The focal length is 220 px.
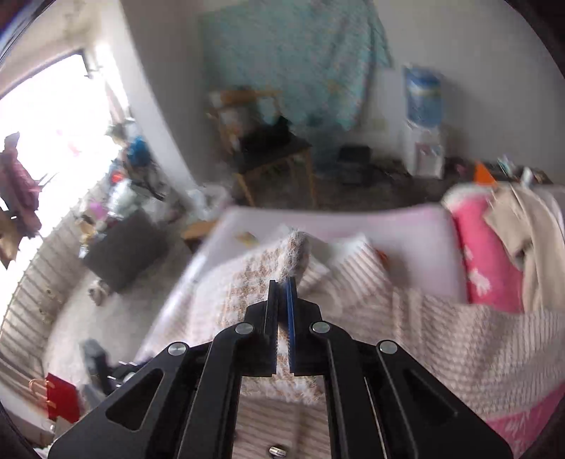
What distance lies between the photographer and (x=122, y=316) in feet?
3.36

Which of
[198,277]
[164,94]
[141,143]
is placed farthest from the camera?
[141,143]

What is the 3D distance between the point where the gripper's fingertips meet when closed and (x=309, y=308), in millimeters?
39

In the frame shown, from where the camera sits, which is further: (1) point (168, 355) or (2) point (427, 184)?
(2) point (427, 184)

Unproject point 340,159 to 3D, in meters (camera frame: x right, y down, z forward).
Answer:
(0.377, -0.469, 1.278)

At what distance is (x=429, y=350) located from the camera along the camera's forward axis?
20.9cm

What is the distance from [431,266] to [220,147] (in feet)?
5.34

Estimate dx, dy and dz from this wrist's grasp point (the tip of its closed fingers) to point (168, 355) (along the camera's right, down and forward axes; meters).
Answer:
(-0.040, 0.006, -0.070)

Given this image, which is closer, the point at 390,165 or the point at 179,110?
the point at 179,110

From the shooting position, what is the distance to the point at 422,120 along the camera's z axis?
1.01 metres

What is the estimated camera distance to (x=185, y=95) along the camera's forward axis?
3.917 feet

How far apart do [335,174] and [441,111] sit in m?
0.89

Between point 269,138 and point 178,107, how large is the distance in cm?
72.7

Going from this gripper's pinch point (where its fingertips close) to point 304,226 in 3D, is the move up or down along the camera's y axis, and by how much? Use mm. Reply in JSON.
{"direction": "up", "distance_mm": 54}

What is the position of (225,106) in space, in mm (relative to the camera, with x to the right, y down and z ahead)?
(-310, -718, 1046)

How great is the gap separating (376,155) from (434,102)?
64.2 centimetres

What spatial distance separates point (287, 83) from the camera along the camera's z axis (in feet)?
4.18

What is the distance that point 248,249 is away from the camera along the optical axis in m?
0.47

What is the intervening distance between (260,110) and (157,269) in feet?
4.44

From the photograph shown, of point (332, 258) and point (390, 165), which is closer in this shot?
point (332, 258)

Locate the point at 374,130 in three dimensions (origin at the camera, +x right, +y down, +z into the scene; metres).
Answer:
(0.687, -0.755, 1.352)

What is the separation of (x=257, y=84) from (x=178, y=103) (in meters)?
0.59

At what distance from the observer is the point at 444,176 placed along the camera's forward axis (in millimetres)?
1176

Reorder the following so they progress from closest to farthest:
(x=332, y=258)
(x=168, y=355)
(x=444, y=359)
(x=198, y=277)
(x=168, y=355)
(x=444, y=359)
(x=332, y=258)
(x=198, y=277)

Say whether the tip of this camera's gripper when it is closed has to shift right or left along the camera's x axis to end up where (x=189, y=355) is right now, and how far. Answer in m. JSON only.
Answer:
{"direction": "left", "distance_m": 0.033}

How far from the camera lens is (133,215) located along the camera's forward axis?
1.11 metres

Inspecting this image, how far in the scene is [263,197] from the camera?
149.7cm
